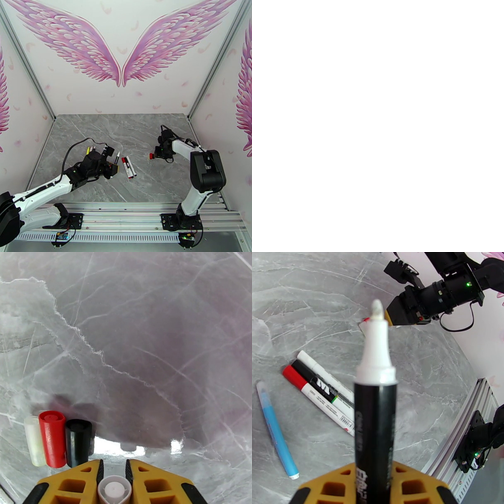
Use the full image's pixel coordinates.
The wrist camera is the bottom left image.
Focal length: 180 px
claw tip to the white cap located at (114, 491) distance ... 2.6 cm.
